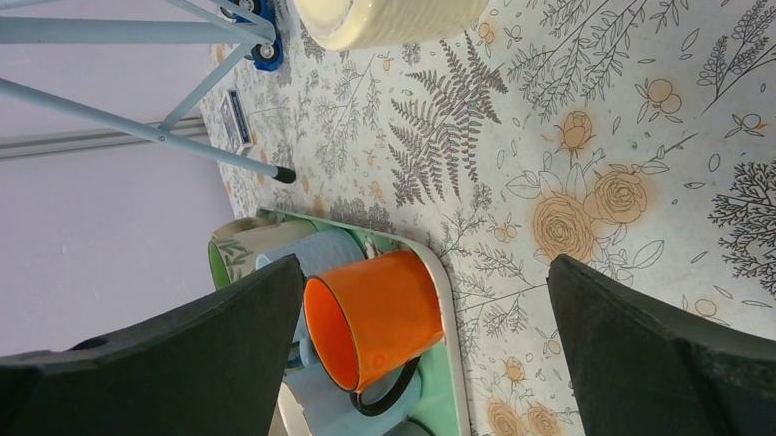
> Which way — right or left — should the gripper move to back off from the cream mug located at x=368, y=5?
Right
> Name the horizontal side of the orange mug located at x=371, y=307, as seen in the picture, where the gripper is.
Right
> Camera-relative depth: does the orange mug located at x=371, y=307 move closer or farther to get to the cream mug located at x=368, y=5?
Closer
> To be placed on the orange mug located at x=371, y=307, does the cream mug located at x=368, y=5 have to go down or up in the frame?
Down
